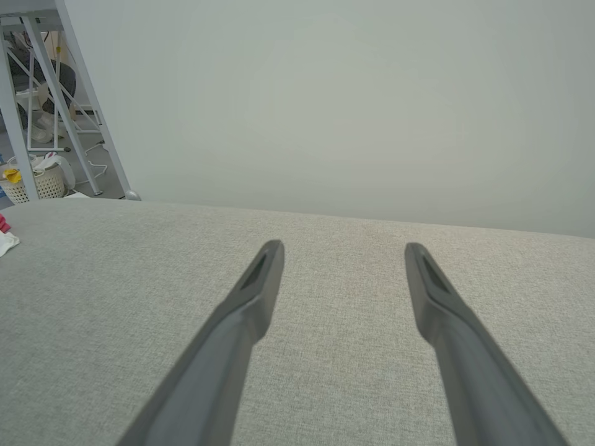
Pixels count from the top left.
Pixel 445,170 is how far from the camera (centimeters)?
52.5 cm.
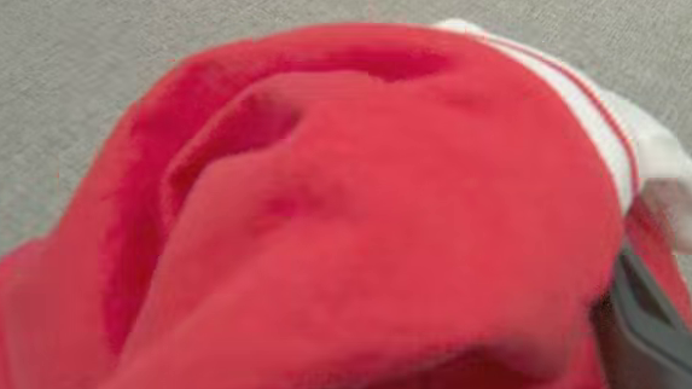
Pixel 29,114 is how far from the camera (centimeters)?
21.8 cm.
